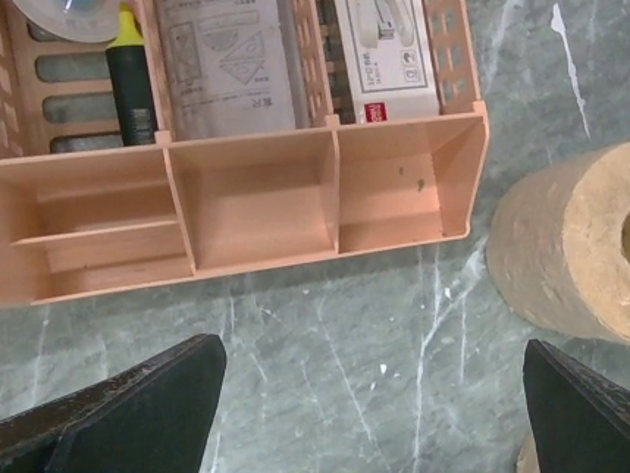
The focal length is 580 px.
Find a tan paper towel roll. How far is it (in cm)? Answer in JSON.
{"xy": [605, 251], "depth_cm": 30.3}
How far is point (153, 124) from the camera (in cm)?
32.7
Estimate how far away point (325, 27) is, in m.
0.344
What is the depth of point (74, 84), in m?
0.331
